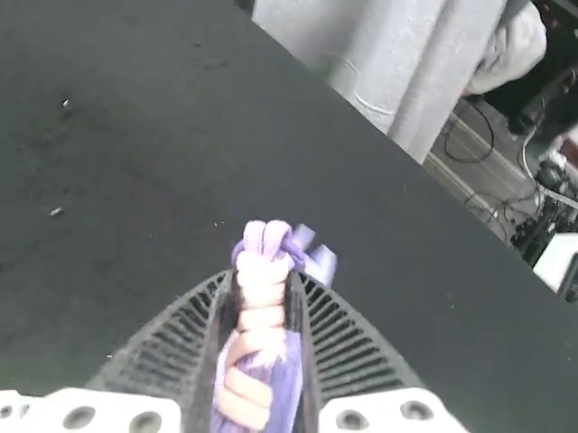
<question>i need the depth for the point at x=251, y=155
(a) 419 mm
(b) 836 mm</question>
<answer>a</answer>
<question>does the point at x=127, y=271 exceed 800 mm in distance from the camera
(a) Yes
(b) No</question>
<answer>b</answer>
<question>Quick check: how far is the point at x=256, y=28 from the point at x=135, y=184?
(a) 243 mm
(b) 473 mm
(c) 1802 mm
(d) 924 mm</question>
<answer>a</answer>
<question>Estimate how far from the lens the point at x=135, y=184 is.
(a) 380 mm
(b) 87 mm
(c) 182 mm</question>
<answer>a</answer>
<question>What's the z-distance of the point at x=415, y=280 from the camera?
(a) 881 mm
(b) 405 mm</question>
<answer>b</answer>
<question>Between the point at x=415, y=280 and the point at x=455, y=353, how far is it?
(a) 75 mm
(b) 36 mm
(c) 155 mm
(d) 320 mm</question>
<answer>a</answer>
<question>Does the point at x=256, y=28 sit beyond the 330 mm mark from the camera?
(a) No
(b) Yes</question>
<answer>b</answer>
<question>distance from the point at x=127, y=271 to the point at x=251, y=155?
(a) 51 mm
(b) 292 mm
(c) 91 mm
(d) 163 mm</question>
<answer>d</answer>
